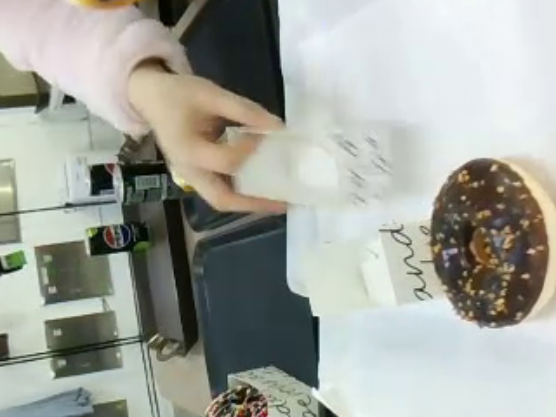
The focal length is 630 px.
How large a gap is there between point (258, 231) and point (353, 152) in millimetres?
247

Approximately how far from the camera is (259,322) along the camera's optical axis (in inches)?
26.46

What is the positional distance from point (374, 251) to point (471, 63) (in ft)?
0.488

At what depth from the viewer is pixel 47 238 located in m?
3.077

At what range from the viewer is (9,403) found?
296.4 cm

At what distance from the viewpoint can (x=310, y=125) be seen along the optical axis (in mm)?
522

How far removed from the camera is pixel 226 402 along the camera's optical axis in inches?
24.00

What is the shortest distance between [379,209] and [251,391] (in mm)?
254

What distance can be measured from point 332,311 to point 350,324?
31 mm

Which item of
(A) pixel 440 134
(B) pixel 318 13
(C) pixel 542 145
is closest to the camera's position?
(C) pixel 542 145

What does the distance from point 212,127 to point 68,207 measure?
2.809m

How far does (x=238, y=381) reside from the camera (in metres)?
0.632

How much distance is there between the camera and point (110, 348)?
10.364 ft

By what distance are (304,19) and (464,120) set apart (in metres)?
0.198

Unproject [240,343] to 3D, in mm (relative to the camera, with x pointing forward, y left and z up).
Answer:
(719, 42, -155)

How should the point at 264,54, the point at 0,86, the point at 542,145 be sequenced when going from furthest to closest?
the point at 0,86
the point at 264,54
the point at 542,145

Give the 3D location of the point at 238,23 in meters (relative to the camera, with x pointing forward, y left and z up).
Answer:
(0.654, 0.039, 0.197)

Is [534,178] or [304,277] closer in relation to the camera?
[534,178]

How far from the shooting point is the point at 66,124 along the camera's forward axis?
123.68 inches

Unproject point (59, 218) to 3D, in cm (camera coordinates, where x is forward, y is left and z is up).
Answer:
(310.6, 110.8, -3.3)

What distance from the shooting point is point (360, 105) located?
46.1 cm

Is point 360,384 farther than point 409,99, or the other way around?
point 360,384

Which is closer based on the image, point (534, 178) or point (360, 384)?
point (534, 178)
